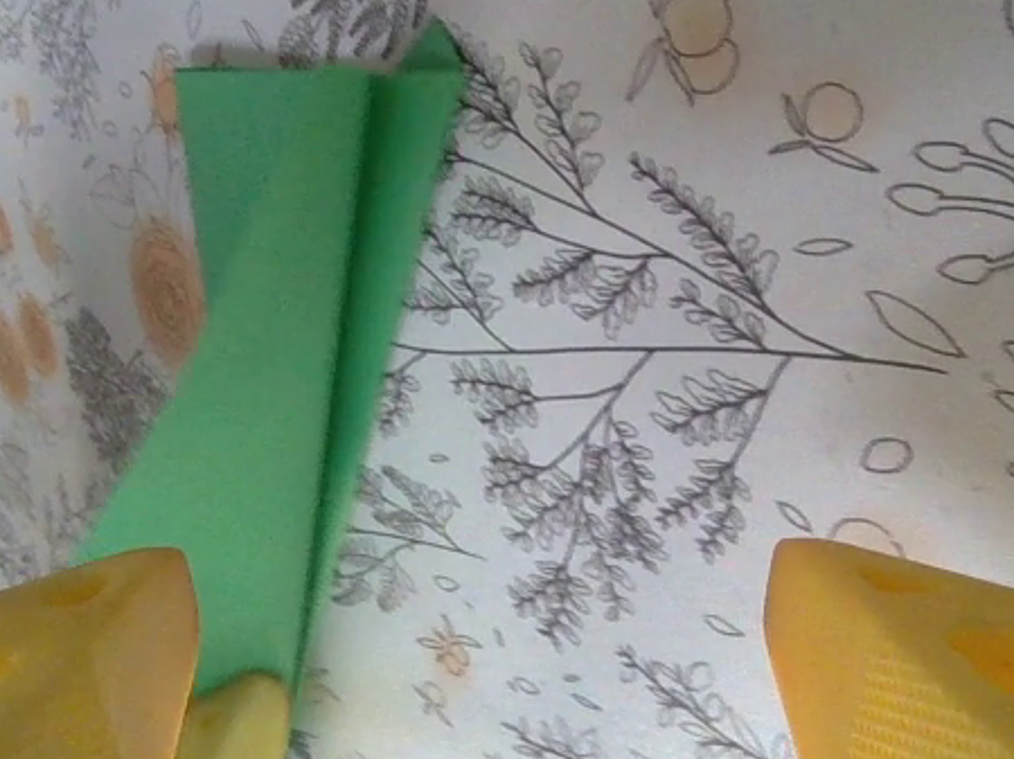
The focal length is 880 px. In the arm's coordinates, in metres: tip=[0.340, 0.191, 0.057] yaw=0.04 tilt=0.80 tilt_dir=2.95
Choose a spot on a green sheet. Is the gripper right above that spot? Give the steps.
Green sheet: at (312, 163)
Going straight down, the gripper lands at: (701, 444)
Offset right in the image ≈ -0.060 m
Offset up in the image ≈ 0.036 m
Image right, in the arm's axes = (cos(yaw), sin(yaw)) = (cos(0.04), sin(0.04)) = (0.999, 0.040)
Image up, in the arm's axes = (-sin(yaw), cos(yaw)) = (-0.040, 0.999)
Move = offset right * image right + offset up * image up = -0.060 * (0.999, 0.040) + 0.036 * (-0.040, 0.999) = (-0.061, 0.034) m
New position = tip + move = (0.340, 0.191) + (-0.061, 0.034) = (0.279, 0.225) m
Length of the move = sqrt((-0.061)^2 + 0.034^2) = 0.070 m
Lined up (within 0.02 m)? 0.070 >= 0.02, so no
